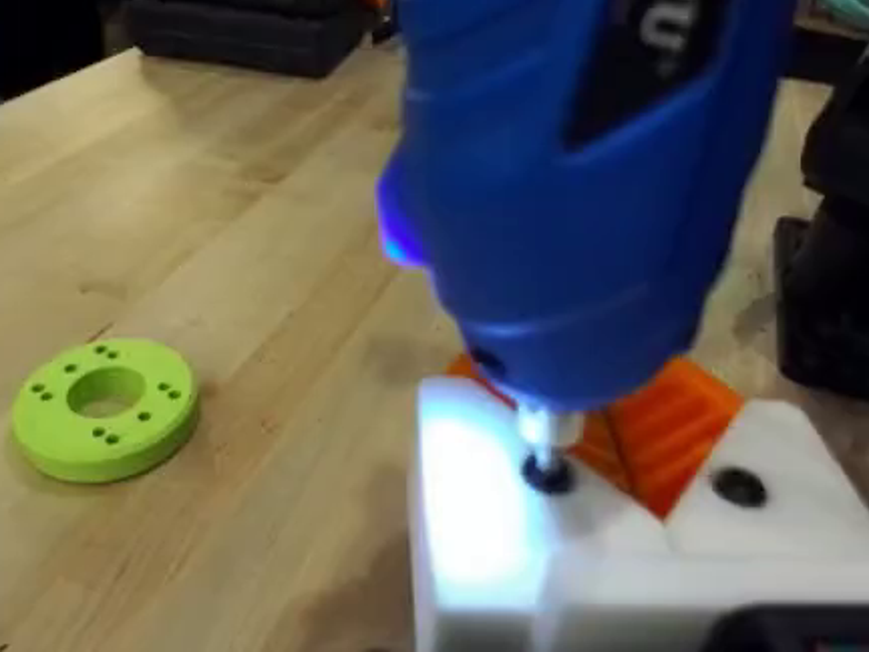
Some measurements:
the lime-green disc near [105, 403] width across = 8.7 cm
